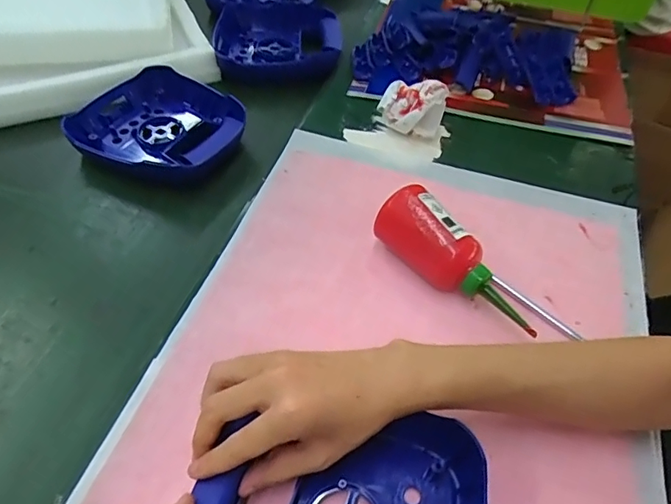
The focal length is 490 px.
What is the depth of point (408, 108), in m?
0.565
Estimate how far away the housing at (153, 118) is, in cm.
58.1
